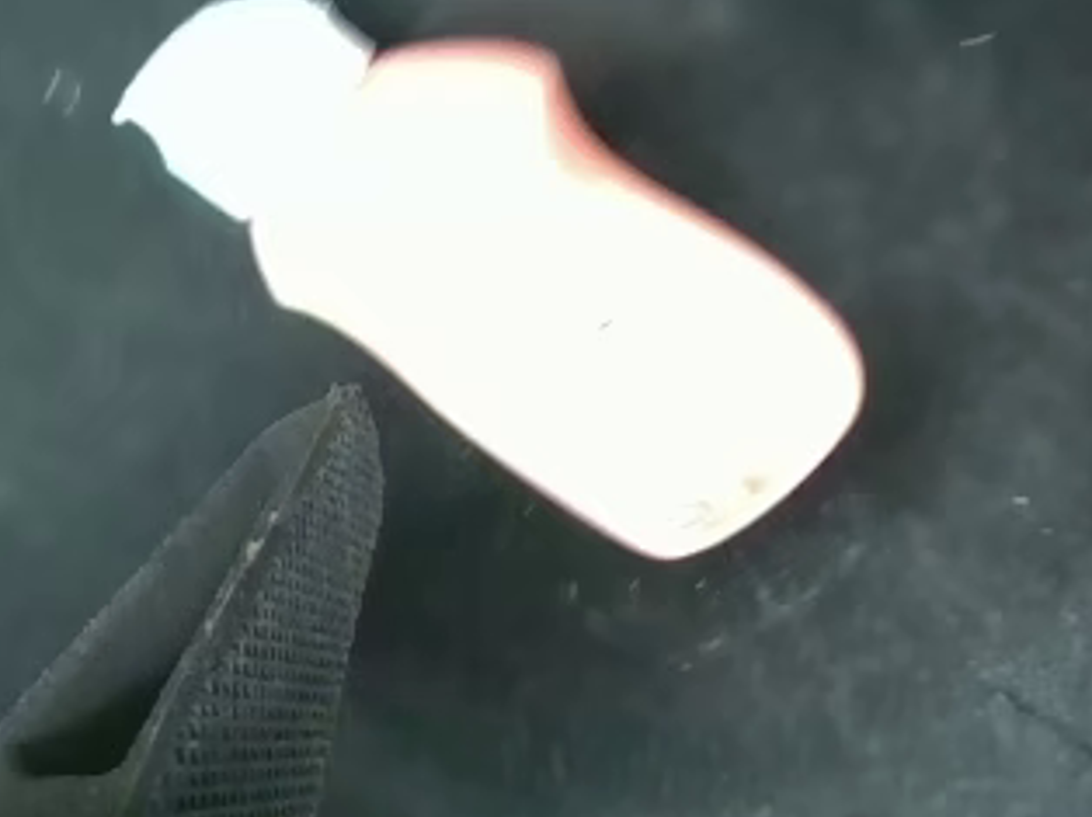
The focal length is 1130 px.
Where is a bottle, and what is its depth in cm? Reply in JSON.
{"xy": [610, 342], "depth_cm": 16.8}
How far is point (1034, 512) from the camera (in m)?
0.249
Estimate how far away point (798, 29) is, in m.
0.174
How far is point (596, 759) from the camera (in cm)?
28.0
